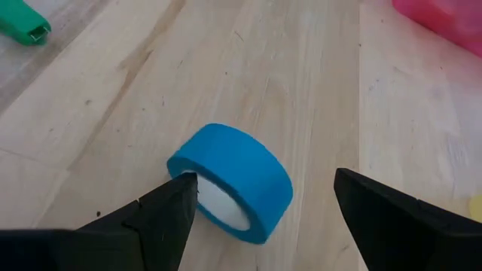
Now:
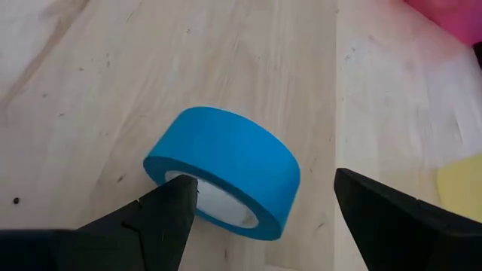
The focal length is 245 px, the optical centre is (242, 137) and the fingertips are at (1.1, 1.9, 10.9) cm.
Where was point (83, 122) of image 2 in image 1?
[145, 151]
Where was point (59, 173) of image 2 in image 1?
[127, 192]
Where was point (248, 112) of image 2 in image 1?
[276, 143]
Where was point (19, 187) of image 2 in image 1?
[98, 202]
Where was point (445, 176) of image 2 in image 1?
[478, 206]
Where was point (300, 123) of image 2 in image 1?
[325, 152]
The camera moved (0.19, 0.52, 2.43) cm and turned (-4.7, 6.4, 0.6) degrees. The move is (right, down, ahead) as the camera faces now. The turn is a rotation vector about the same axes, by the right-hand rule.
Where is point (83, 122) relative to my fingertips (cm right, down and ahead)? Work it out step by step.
Match in image 1: (145, 151)
Lens distortion: small
Without the rotation = (145, 151) rotated by (4.7, -6.4, -0.6) degrees = (112, 132)
Shift in x = 112 − 83 = 29 px
Pixels from centre = 112 − 242 = -130 px
Depth = (focal length × move right − pixels from centre × move ahead) / shift = (245 × 0.19 − (-130) × 2.43) / 29 = (46.55 − (-315.9)) / 29 = 362.45 / 29 = 12.5 cm
Right of the camera = (x − centre x) × depth / focal length = (83 − 242) × 12.5 / 245 = -8.1 cm
Down from the camera = (y − centre y) × depth / focal length = (122 − 137) × 12.5 / 245 = -0.8 cm
From the fingertips = (right, down, depth) − fingertips = (-8.1, -0.8, 12.5) − (1.1, 1.9, 10.9) = (-9.2, -2.7, 1.6) cm
Between the fingers? no
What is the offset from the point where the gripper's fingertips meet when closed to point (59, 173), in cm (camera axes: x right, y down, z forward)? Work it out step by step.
Match in image 1: (127, 192)
Lens distortion: small
Without the rotation = (127, 192) rotated by (4.7, -6.4, -0.6) degrees = (94, 175)
Shift in x = 94 − 59 = 35 px
Pixels from centre = 94 − 242 = -148 px
Depth = (focal length × move right − pixels from centre × move ahead) / shift = (245 × 0.19 − (-148) × 2.43) / 35 = (46.55 − (-359.64)) / 35 = 406.19 / 35 = 11.6 cm
Right of the camera = (x − centre x) × depth / focal length = (59 − 242) × 11.6 / 245 = -8.7 cm
Down from the camera = (y − centre y) × depth / focal length = (173 − 137) × 11.6 / 245 = 1.7 cm
From the fingertips = (right, down, depth) − fingertips = (-8.7, 1.7, 11.6) − (1.1, 1.9, 10.9) = (-9.8, -0.2, 0.7) cm
Between the fingers? no
